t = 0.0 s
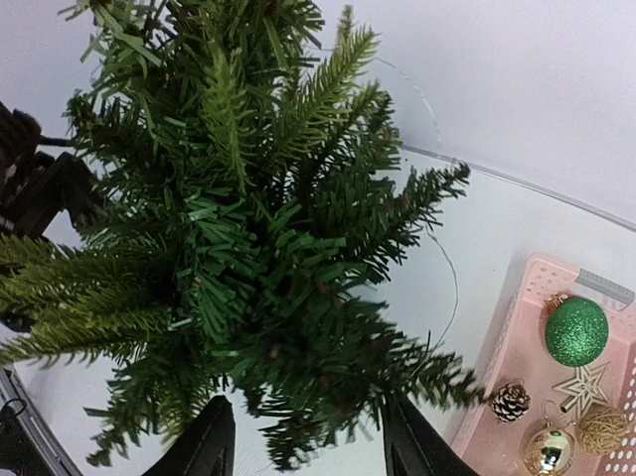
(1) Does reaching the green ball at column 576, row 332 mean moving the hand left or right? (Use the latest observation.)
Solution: right
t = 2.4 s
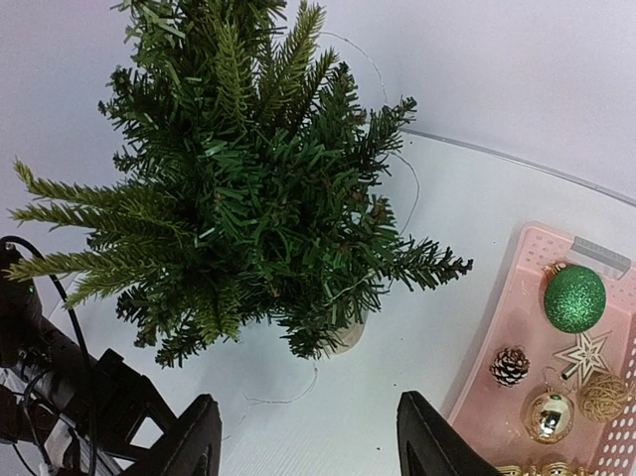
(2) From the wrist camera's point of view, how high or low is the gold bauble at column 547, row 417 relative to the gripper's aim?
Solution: 0.185 m down
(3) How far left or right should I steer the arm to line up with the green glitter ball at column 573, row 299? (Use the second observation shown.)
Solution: 0.281 m to the right
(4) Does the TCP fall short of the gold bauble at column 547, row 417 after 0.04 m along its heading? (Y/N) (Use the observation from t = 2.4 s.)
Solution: Y
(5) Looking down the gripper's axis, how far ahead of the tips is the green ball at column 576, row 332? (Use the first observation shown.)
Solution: 0.136 m
